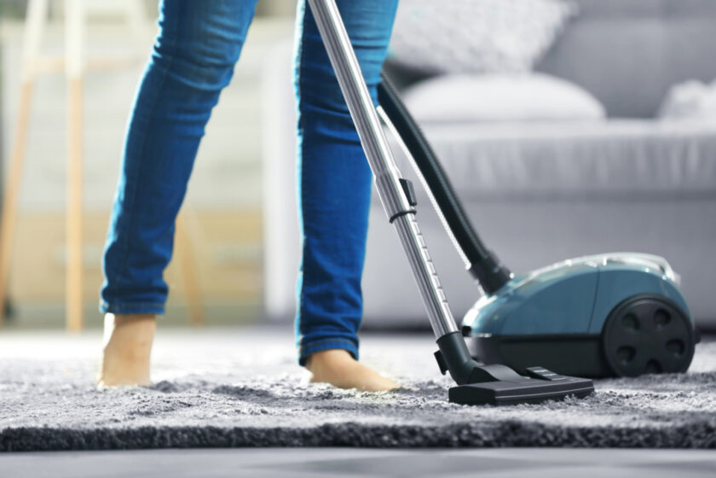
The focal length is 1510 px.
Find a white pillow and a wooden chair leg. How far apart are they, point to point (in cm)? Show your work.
White pillow: at (500, 99), depth ≈ 402.6 cm
Wooden chair leg: at (74, 209), depth ≈ 424.7 cm
Offset in the image plane ≈ 121.5 cm
Depth offset = 424.7 - 402.6 = 22.1 cm
Distance = sqrt(offset in the image plane^2 + depth offset^2) = sqrt(121.5^2 + 22.1^2) = 123.5 cm
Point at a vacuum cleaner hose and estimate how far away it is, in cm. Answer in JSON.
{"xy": [442, 193], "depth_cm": 255.9}
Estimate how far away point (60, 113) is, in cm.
518.2
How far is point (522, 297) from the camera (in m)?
2.54
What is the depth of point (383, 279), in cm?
378.3
